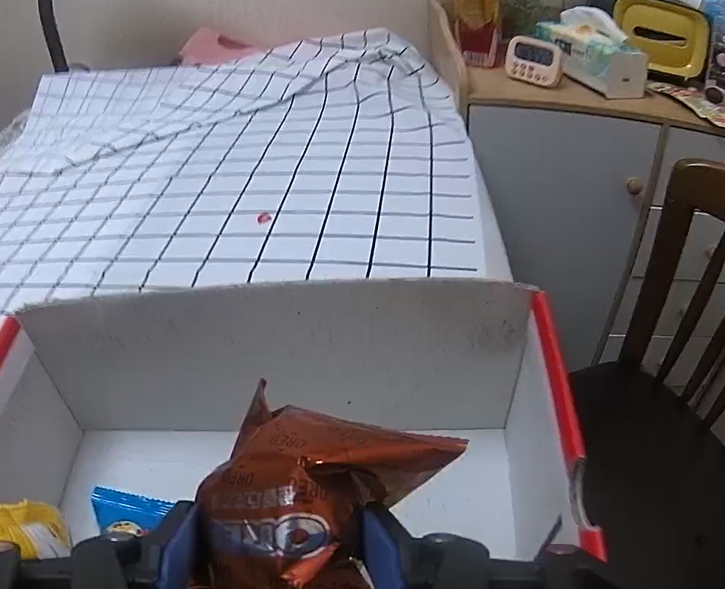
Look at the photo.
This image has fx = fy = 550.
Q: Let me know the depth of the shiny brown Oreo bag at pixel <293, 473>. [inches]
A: approximately 4.8 in
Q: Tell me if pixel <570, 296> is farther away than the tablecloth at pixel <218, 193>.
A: yes
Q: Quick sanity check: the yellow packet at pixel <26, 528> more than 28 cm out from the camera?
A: no
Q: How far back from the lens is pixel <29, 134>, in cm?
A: approximately 76.7 cm
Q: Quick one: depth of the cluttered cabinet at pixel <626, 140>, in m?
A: approximately 0.694 m
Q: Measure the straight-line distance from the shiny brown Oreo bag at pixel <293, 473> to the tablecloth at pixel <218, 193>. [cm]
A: approximately 47.9 cm
